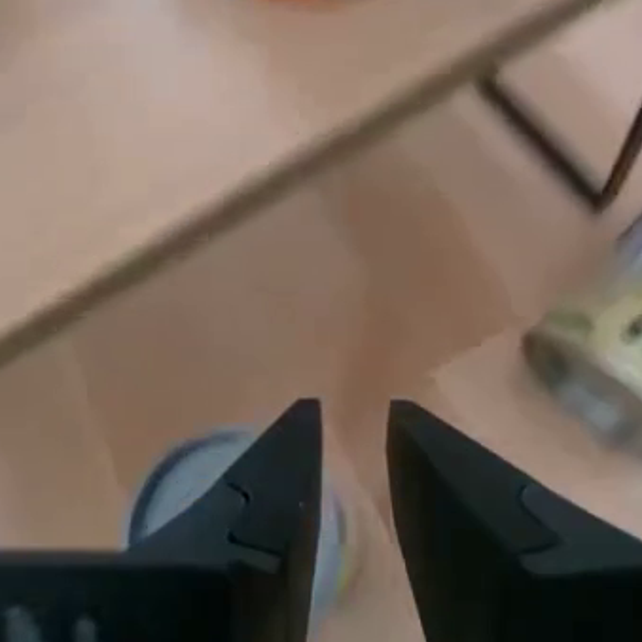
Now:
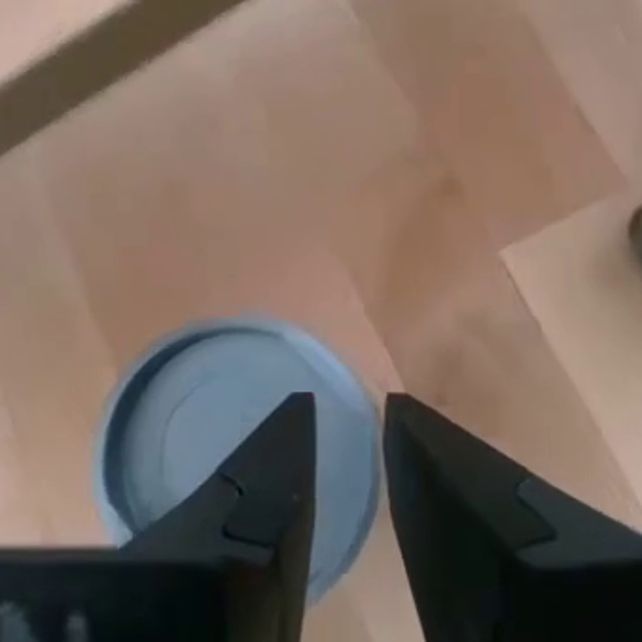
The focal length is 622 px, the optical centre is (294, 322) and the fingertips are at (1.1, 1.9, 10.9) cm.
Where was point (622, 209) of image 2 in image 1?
[515, 336]
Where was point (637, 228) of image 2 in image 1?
[528, 349]
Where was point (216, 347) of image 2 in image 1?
[207, 452]
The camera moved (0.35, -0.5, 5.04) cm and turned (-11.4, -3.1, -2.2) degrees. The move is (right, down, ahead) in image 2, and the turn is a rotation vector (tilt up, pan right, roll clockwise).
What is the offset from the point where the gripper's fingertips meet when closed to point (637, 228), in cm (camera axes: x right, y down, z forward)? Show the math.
Same point in image 1: (528, 349)
Lens distortion: small
With the camera's turn undone = (528, 349) rotated by (11.4, 3.1, 2.2) degrees = (571, 234)
Shift in x = 571 - 637 = -66 px
Pixels from centre = 571 - 294 = 277 px
Depth = (focal length · move right - pixels from centre · move ahead) / shift = (622 · 0.35 - 277 · 5.04) / (-66) = (217.7 - 1396.08) / (-66) = -1178.38 / (-66) = 17.9 cm
Right of the camera = (x - centre x) · depth / focal length = (637 - 294) · 17.9 / 622 = 9.9 cm
Down from the camera = (y - centre y) · depth / focal length = (228 - 322) · 17.9 / 622 = -2.7 cm
Offset = (right, down, depth) - fingertips = (9.9, -2.7, 17.9) - (1.1, 1.9, 10.9) = (8.8, -4.6, 7.0) cm
Would the fingertips close on that exact spot? no
